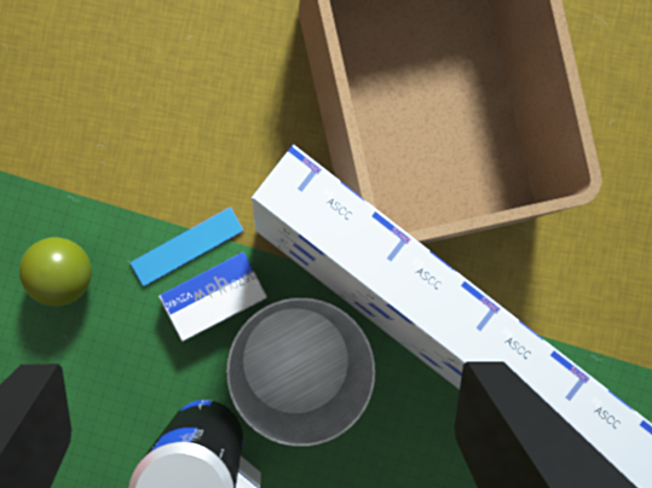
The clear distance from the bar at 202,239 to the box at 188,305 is 1.3 cm.
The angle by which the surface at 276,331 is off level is 0 deg.
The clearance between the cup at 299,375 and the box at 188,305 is 0.9 cm.
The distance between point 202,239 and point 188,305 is 5.0 cm.
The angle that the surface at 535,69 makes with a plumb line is 0 deg.
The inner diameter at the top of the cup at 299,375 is 8.7 cm.
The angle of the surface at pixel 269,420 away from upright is 6 deg.
